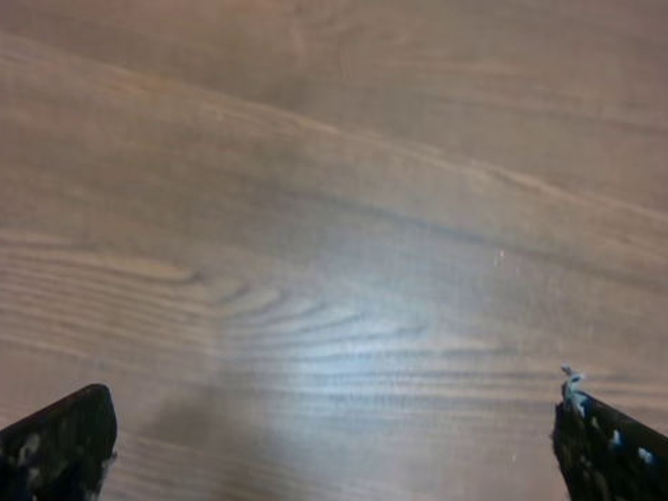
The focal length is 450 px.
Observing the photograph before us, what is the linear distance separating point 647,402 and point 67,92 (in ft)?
1.81

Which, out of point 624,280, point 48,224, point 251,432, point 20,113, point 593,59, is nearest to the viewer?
point 251,432

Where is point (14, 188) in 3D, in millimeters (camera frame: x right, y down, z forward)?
(-249, -48, 352)

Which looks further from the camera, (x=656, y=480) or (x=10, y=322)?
(x=10, y=322)

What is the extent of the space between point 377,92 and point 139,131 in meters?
0.21

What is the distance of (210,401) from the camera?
324mm

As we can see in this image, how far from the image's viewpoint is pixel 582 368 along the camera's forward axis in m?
0.37

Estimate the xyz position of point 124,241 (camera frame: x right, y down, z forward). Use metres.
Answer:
(-0.162, -0.007, 0.351)

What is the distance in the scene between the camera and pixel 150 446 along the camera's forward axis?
310 mm

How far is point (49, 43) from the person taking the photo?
39.5 centimetres

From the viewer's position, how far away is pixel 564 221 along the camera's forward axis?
41.0 centimetres

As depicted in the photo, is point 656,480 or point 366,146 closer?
point 656,480

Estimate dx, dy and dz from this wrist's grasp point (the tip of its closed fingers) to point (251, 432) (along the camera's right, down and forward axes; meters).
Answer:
(-0.059, 0.095, 0.226)

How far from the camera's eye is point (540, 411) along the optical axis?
35.4cm

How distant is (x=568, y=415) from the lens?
90mm

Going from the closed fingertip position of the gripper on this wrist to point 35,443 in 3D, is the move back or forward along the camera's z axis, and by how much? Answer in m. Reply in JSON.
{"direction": "back", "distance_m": 0.023}

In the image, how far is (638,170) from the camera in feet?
1.44

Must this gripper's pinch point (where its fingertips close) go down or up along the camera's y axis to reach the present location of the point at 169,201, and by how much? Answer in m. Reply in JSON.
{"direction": "up", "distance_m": 0.074}

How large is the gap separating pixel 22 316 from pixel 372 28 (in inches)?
15.53

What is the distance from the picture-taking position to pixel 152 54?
1.329ft

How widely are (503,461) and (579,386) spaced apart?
9.1cm

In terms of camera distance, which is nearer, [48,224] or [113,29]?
[48,224]

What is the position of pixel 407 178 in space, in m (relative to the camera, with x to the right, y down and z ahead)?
(0.065, -0.064, 0.401)

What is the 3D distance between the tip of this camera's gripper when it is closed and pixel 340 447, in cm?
25.6

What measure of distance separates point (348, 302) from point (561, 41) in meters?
0.37

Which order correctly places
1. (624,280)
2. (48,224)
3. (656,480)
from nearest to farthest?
1. (656,480)
2. (48,224)
3. (624,280)

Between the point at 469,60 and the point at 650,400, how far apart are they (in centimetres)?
35.0
